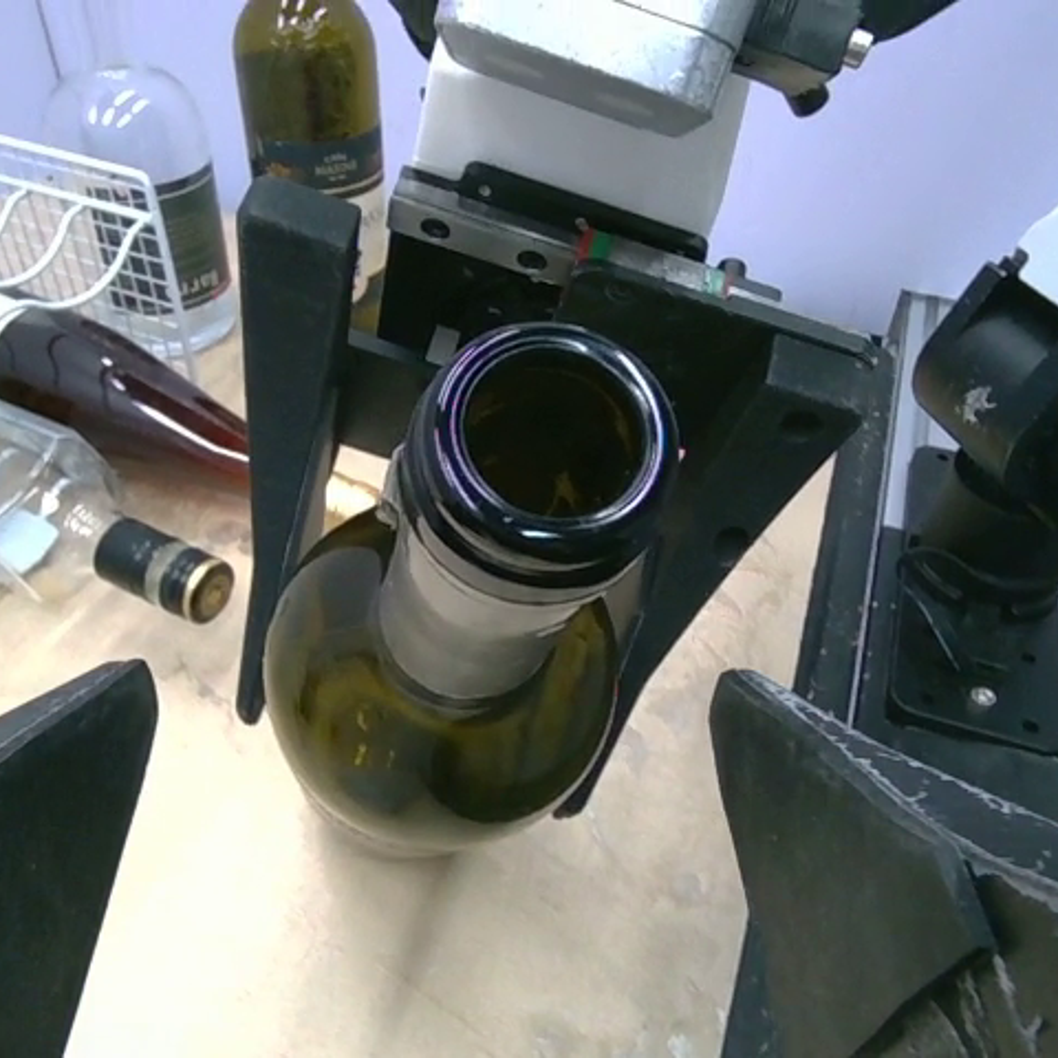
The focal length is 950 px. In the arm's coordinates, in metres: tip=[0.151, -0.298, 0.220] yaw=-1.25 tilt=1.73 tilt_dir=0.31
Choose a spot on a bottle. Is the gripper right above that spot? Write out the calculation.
Bottle: pixel (298, 76)
Spot straight below the gripper: (430, 690)
Offset right in the picture ~ -0.080 m
Offset up in the picture ~ 0.418 m
Picture right, in the arm's axes = (cos(yaw), sin(yaw)) = (cos(-1.25), sin(-1.25)) = (0.315, -0.949)
Picture up, in the arm's axes = (-sin(yaw), cos(yaw)) = (0.949, 0.315)
Move = offset right * picture right + offset up * picture up = -0.080 * (0.315, -0.949) + 0.418 * (0.949, 0.315) = (0.371, 0.208) m
New position = tip + move = (0.151, -0.298) + (0.371, 0.208) = (0.522, -0.090) m
Length of the move = sqrt(0.371**2 + 0.208**2) = 0.425 m
Lined up (within 0.02 m)? 0.425 >= 0.02, so no
